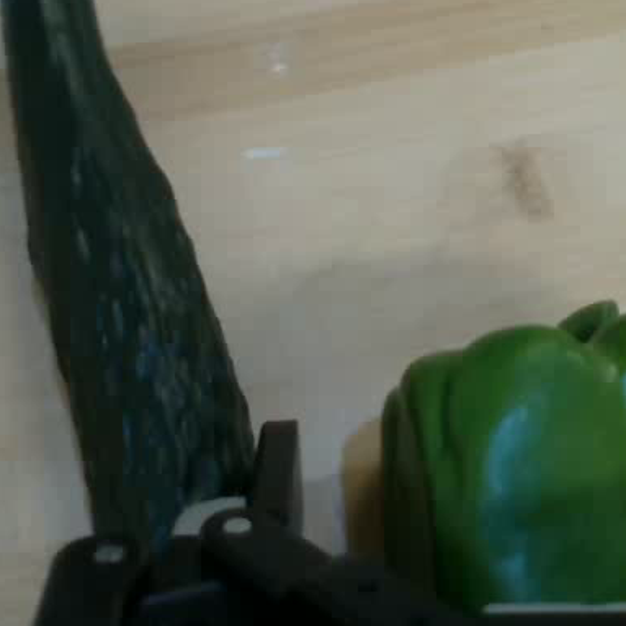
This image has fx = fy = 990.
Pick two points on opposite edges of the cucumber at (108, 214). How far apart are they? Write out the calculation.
Physical size: about 3.2 cm
Edges: (29, 234), (173, 199)
Size in pixels = sqrt((173 - 29)^2 + (234 - 199)^2) = 148 px
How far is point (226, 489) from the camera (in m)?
0.188
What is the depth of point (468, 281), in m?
0.242
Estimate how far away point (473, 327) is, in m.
0.237
